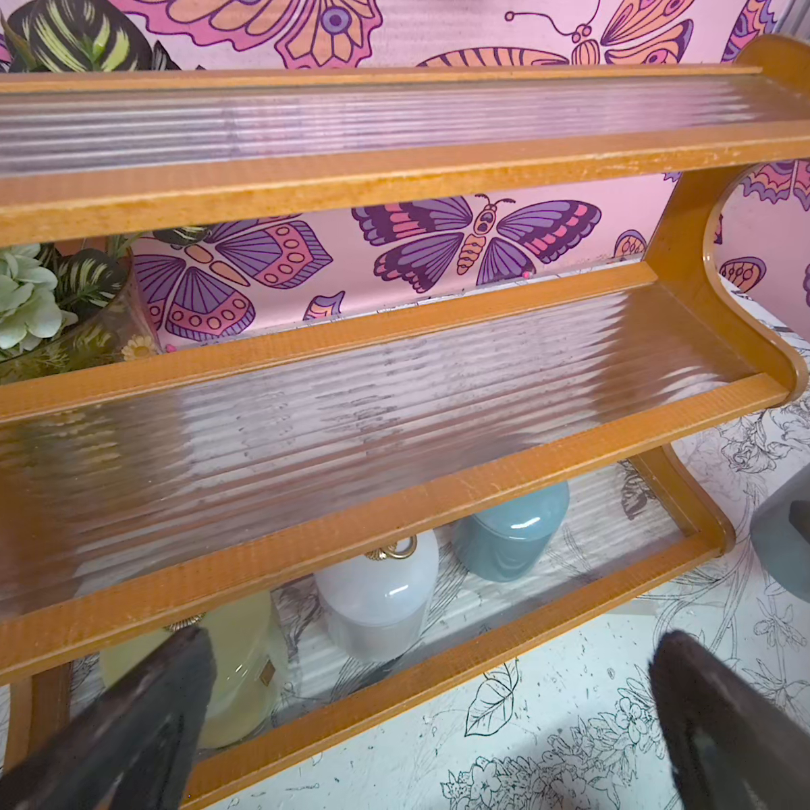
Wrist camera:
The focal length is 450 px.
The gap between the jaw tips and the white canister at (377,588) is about seven inches.
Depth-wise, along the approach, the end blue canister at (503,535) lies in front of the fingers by six inches.
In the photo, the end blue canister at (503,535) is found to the right of the gripper.
